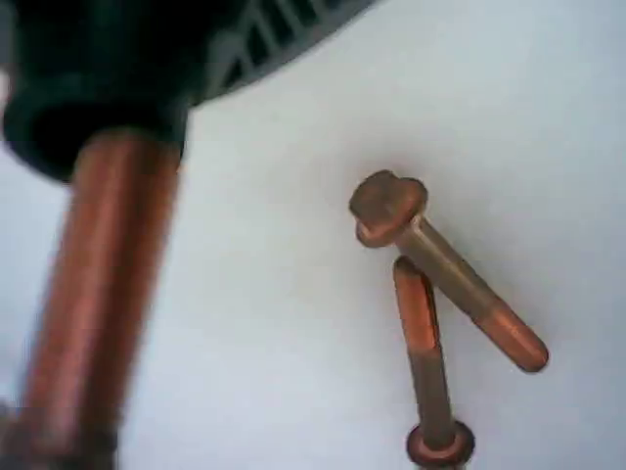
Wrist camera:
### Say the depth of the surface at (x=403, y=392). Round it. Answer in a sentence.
In camera coordinates, the surface at (x=403, y=392) has a depth of 19 cm.

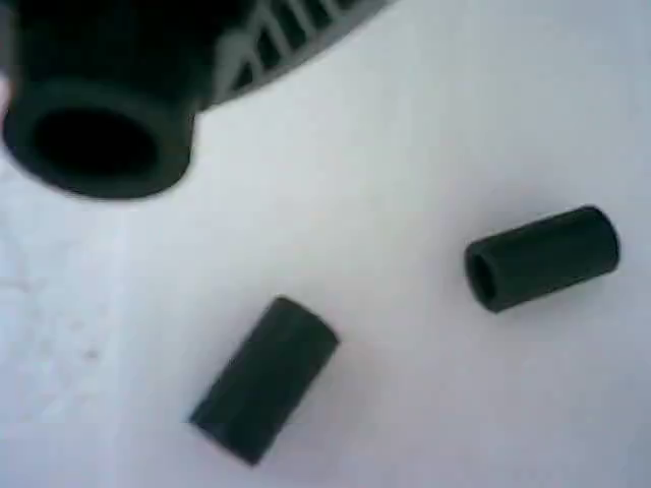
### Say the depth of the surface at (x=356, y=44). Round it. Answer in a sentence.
In camera coordinates, the surface at (x=356, y=44) has a depth of 24 cm.

